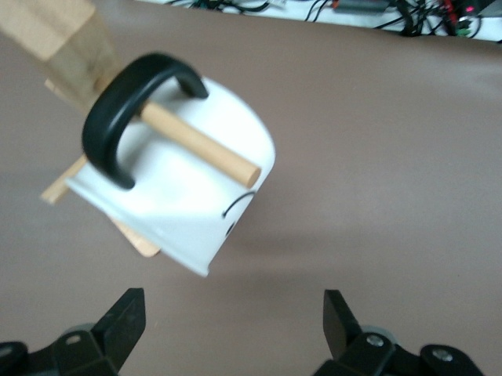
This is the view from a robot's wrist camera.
[INFO] TCP lateral offset to the cup at 189,189: 0.8 inches to the left
[INFO] Image-frame vertical shift to point the fingers at the cup at 189,189: Up
